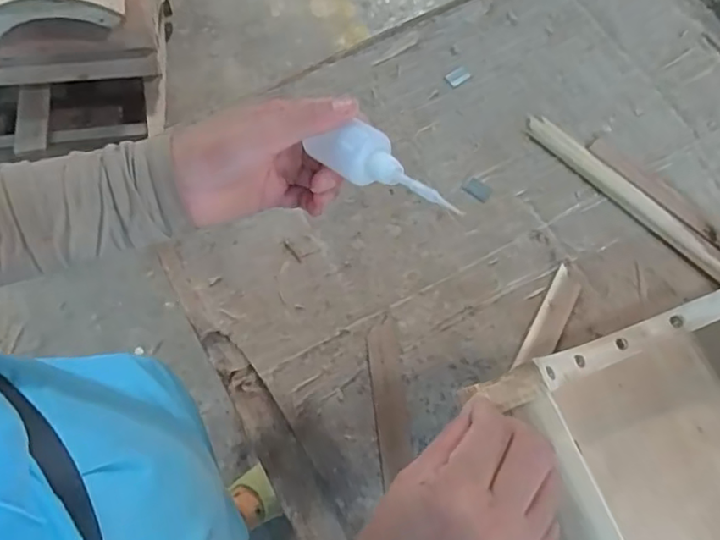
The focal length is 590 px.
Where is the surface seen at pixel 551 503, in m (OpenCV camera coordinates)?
(0.089, 0.109, 0.274)

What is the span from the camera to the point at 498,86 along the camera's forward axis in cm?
56.3

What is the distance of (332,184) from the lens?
35.8cm

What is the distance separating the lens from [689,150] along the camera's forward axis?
538 millimetres

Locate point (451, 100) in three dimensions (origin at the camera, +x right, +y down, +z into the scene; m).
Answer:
(0.087, -0.162, 0.559)

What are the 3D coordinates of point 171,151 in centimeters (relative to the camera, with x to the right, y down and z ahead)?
(-10.3, -6.5, 32.0)

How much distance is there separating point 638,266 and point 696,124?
16.1 centimetres

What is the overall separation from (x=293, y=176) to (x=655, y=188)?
0.34 metres

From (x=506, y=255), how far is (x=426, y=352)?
11.0cm

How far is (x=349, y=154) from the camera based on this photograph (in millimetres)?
338

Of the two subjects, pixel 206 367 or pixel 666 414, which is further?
pixel 206 367

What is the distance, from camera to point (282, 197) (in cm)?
39.2

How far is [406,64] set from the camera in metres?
0.57

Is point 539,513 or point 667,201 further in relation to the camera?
point 667,201

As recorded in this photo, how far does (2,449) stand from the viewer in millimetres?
215

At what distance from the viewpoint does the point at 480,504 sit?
251 mm

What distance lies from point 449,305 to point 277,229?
0.526 ft

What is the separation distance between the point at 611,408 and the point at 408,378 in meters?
0.15

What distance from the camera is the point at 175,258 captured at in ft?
1.60

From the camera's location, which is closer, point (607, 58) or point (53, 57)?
point (607, 58)

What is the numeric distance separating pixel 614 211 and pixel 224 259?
0.34 metres

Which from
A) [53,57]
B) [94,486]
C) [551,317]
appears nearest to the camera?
[94,486]

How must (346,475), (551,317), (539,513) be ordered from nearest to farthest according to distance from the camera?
(539,513) → (346,475) → (551,317)
